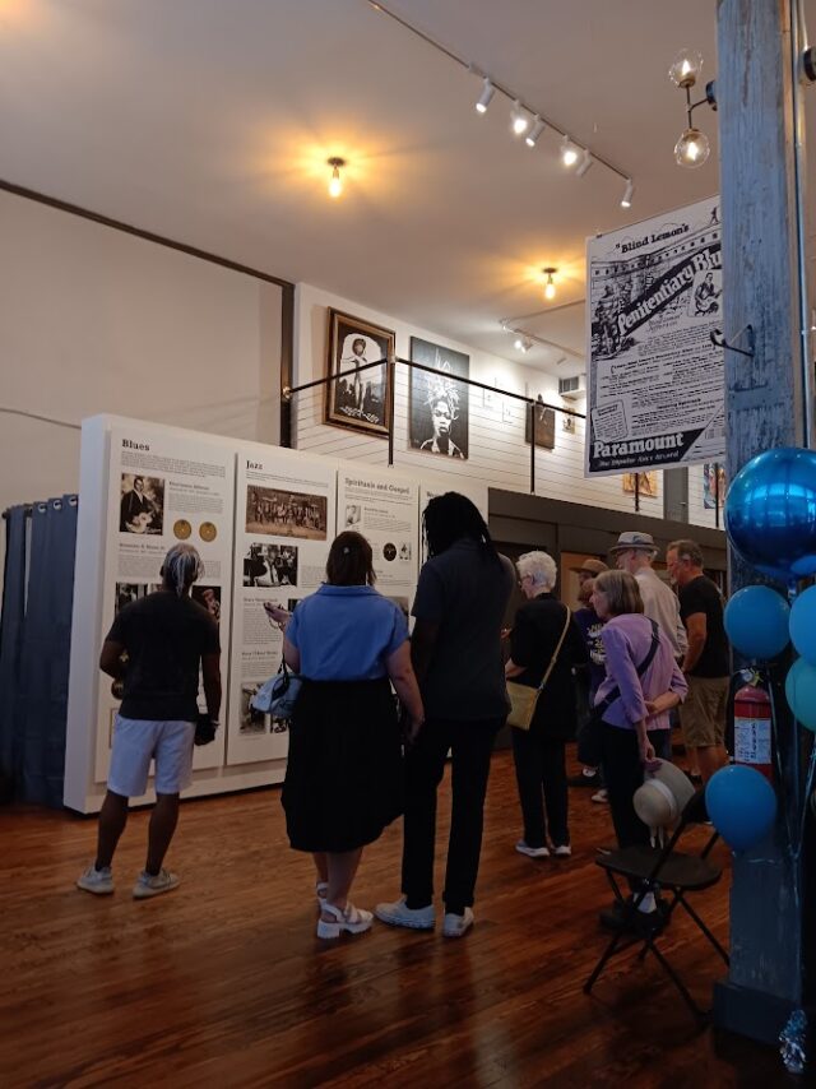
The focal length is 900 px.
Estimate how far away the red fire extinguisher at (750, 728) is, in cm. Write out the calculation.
Opposite edges: (757, 678), (757, 770)
Physical size ≈ 27.9 cm
Apparent size = 770 - 678 = 92 px
Depth = focal length · physical size / apparent size = 900 · 27.9 / 92 = 272.9 cm
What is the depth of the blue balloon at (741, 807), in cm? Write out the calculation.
Opposite edges: (741, 764), (741, 850)
Physical size ≈ 24.7 cm
Apparent size = 850 - 764 = 86 px
Depth = focal length · physical size / apparent size = 900 · 24.7 / 86 = 258.5 cm
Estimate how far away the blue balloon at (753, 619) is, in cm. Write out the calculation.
Opposite edges: (756, 585), (756, 662)
Physical size ≈ 22.8 cm
Apparent size = 662 - 585 = 77 px
Depth = focal length · physical size / apparent size = 900 · 22.8 / 77 = 266.5 cm
